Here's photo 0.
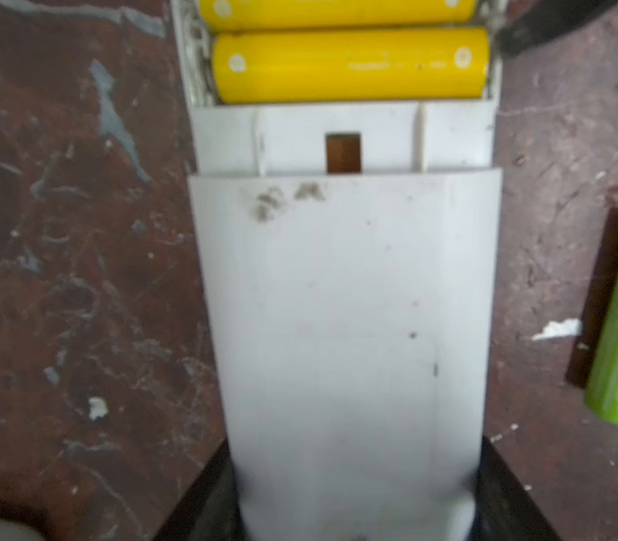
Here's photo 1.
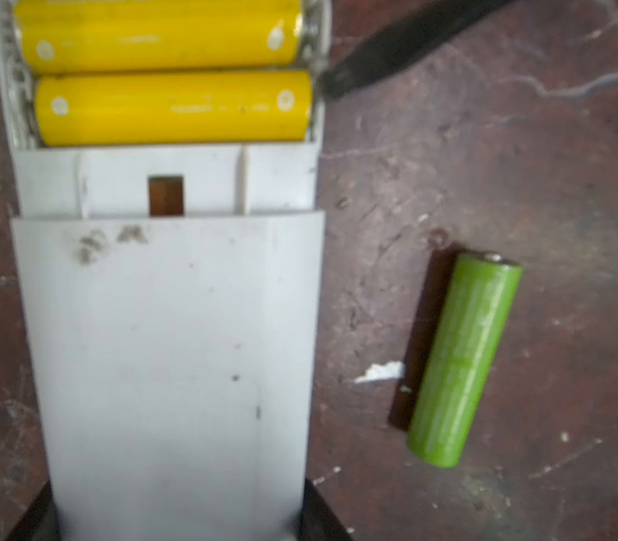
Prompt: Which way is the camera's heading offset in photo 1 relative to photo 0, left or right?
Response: right

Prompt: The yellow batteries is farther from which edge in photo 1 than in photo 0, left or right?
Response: right

